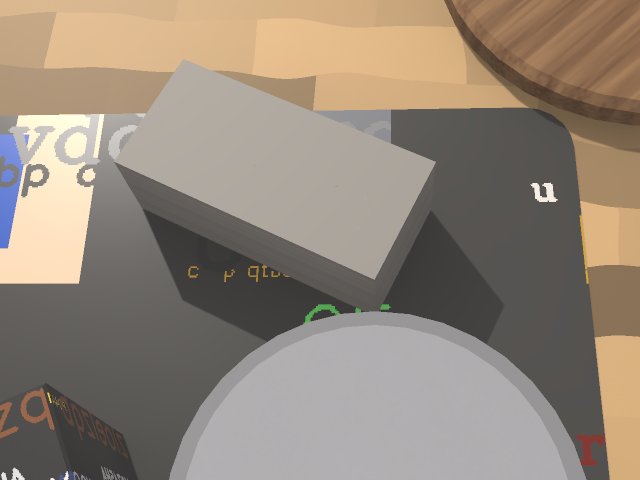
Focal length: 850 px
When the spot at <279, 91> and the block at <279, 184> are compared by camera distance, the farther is the spot at <279, 91>.
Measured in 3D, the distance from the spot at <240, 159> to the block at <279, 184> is 15 mm.
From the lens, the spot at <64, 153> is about 305 mm away.
